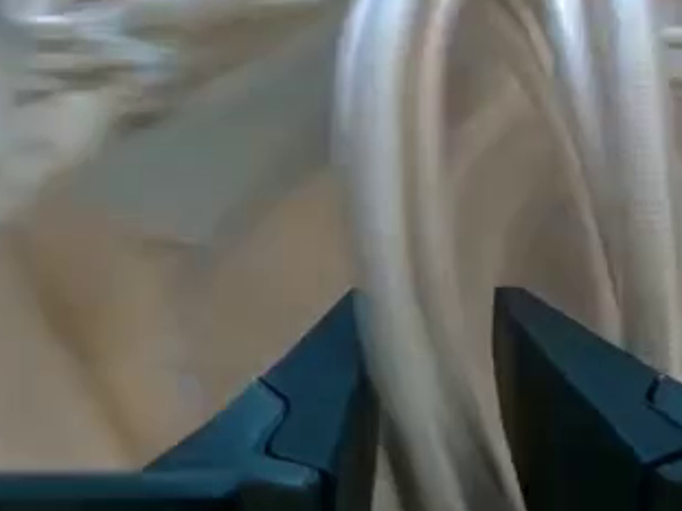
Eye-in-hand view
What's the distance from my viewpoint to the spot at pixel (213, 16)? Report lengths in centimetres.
Roughly 16.3 centimetres.
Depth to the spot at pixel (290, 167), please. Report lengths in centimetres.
Estimated at 26.5 centimetres.
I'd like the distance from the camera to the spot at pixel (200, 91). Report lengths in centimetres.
Its depth is about 18.7 centimetres.
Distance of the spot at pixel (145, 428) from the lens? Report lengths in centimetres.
Approximately 25.6 centimetres.
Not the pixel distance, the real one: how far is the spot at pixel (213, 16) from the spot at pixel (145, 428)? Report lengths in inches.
Looks like 6.0 inches.
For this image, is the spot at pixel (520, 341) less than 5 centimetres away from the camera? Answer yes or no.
no
